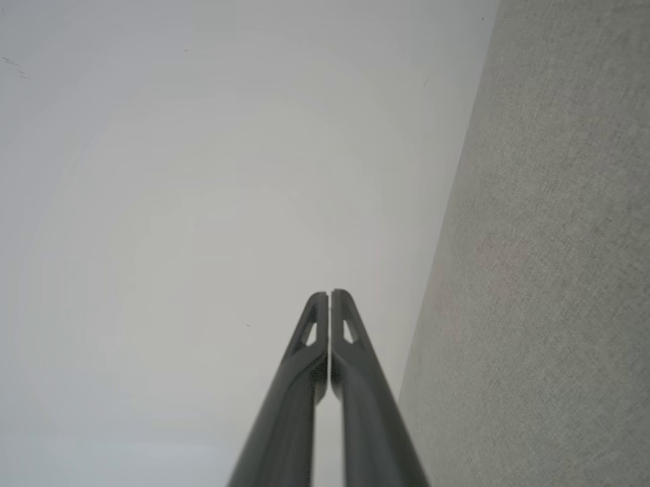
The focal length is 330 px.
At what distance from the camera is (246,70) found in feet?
1.409

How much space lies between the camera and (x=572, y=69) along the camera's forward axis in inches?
7.57

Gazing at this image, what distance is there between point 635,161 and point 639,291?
6.1 centimetres

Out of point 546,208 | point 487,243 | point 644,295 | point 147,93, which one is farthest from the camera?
point 147,93

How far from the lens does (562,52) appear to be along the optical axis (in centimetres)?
20.2

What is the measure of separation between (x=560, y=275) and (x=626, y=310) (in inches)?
1.83

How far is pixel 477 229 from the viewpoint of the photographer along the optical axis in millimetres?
316

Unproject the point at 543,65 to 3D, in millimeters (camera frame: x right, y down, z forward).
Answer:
(150, -122, 224)

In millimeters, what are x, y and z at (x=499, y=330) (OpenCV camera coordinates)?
(140, 70, 267)

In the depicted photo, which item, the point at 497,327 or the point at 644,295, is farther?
the point at 497,327

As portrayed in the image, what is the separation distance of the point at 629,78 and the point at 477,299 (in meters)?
0.206

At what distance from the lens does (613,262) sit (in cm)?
16.3

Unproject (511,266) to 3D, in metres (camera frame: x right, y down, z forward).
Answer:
(0.142, 0.017, 0.253)

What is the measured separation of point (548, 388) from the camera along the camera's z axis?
0.681 ft

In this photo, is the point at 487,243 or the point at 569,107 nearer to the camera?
the point at 569,107

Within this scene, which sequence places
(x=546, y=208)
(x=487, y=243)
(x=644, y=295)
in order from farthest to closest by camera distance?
1. (x=487, y=243)
2. (x=546, y=208)
3. (x=644, y=295)

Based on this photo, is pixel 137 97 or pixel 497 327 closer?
pixel 497 327

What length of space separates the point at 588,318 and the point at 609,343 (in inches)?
0.66

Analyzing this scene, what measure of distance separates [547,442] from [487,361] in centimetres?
8.4

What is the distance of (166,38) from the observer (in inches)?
16.40

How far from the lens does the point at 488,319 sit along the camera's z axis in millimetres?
286

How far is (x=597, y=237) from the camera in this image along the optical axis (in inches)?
6.83

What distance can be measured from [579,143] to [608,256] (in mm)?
66
